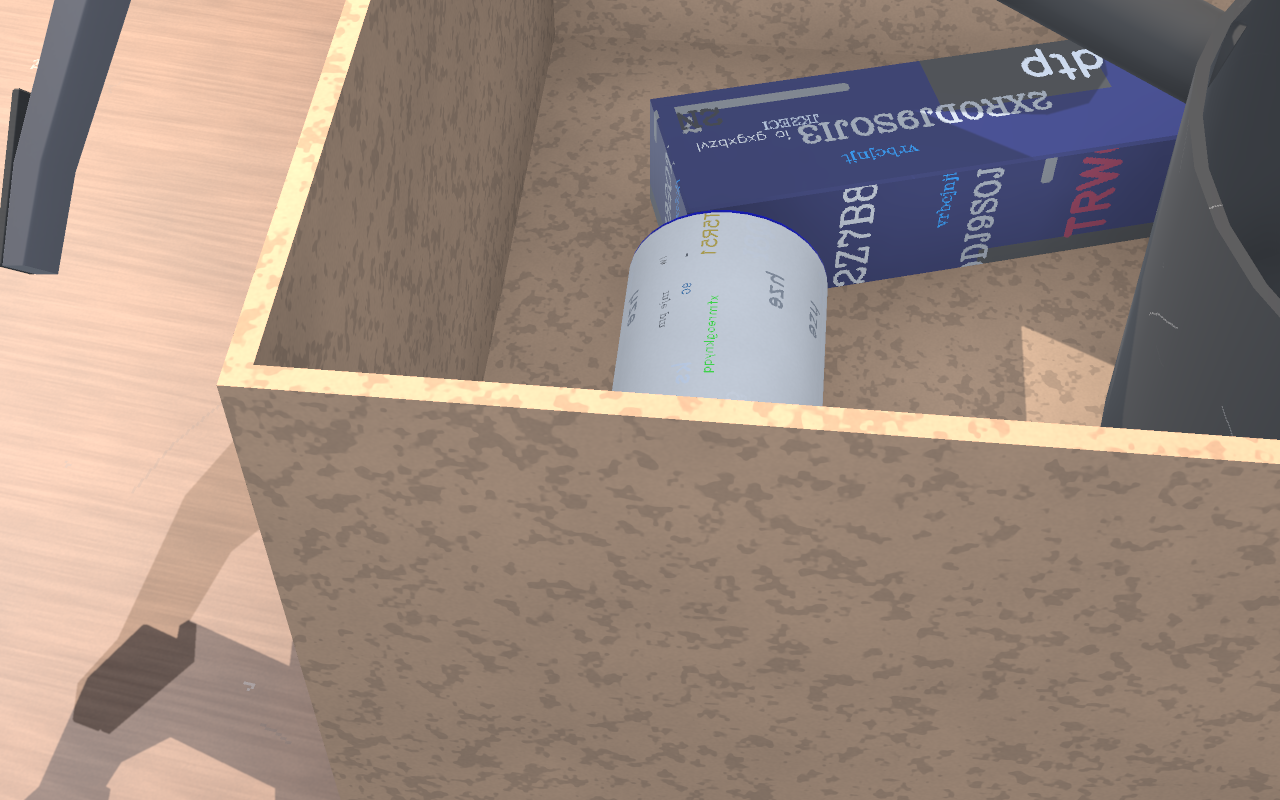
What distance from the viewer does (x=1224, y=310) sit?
353mm

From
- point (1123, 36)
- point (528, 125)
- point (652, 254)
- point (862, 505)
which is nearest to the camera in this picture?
point (862, 505)

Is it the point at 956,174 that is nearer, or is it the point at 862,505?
the point at 862,505

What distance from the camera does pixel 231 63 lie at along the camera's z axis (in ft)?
1.864

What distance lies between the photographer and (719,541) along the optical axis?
0.900 feet

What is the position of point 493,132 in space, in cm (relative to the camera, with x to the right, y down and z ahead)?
(-3.9, -7.2, 46.3)

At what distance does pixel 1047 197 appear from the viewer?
1.597 feet

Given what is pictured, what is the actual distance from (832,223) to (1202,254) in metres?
0.135

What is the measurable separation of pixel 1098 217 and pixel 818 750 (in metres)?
0.233

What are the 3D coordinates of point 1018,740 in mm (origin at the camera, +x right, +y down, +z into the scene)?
(68, 62, 313)

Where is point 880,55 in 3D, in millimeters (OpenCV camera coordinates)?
(79, -112, 564)

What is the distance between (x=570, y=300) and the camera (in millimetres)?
495

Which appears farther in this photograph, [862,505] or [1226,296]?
[1226,296]

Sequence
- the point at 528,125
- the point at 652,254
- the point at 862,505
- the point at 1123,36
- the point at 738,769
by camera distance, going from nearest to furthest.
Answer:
the point at 862,505 < the point at 738,769 < the point at 1123,36 < the point at 652,254 < the point at 528,125

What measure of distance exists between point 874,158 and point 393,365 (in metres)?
0.174

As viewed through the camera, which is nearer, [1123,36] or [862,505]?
[862,505]

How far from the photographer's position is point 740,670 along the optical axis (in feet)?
0.996

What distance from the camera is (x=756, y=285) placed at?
1.401 ft

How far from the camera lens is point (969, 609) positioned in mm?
282

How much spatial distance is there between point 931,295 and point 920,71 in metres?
0.065

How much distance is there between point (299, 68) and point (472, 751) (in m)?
0.301

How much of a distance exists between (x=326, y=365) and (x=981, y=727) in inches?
5.25

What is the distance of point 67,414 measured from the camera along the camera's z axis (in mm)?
473
